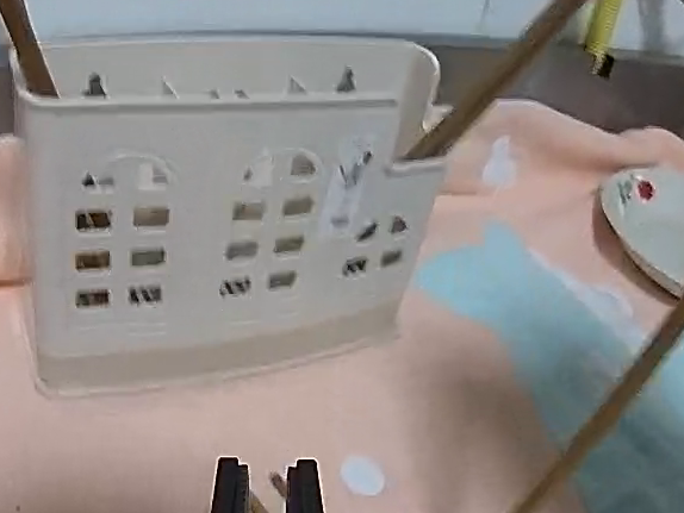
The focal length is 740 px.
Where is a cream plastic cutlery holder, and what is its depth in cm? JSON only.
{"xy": [227, 231], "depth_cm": 29.4}
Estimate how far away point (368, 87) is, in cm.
34.9
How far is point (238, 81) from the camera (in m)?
0.322
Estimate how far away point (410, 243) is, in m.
0.354
